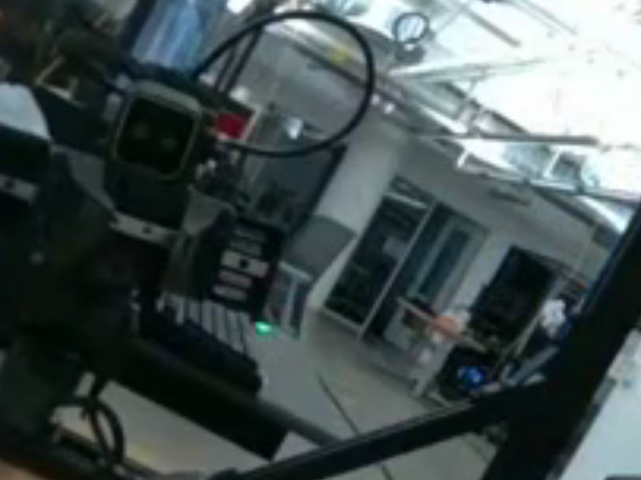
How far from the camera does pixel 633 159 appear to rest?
500.0 cm

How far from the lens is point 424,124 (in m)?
5.108

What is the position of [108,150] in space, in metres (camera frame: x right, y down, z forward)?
(-0.117, -0.049, 0.572)

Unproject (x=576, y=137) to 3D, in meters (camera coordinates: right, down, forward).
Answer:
(1.230, -0.485, 4.998)

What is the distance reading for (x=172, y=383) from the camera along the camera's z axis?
938 mm

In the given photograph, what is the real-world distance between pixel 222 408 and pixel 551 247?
4379mm

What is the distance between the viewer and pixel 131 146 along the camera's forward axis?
567mm

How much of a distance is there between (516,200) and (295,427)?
4.297 m

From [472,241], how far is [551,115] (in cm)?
71.8

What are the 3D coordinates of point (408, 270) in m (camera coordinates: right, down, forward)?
(0.434, 0.156, 5.063)

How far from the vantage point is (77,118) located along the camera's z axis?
0.579m

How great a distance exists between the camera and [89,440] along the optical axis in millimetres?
705

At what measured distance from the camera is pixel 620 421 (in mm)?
3710

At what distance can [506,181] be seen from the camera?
16.605 ft

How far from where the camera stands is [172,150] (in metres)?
0.573
